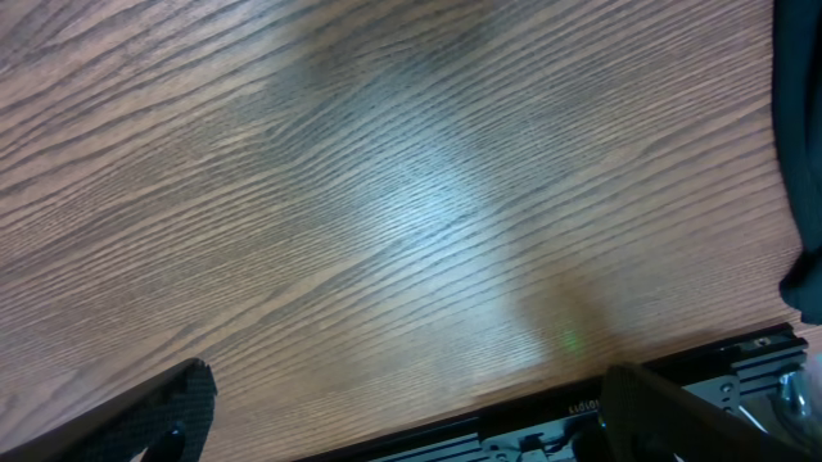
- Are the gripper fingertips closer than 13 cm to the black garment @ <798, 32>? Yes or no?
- No
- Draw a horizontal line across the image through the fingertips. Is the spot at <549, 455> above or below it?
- Below
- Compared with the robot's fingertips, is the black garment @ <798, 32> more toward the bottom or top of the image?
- Top
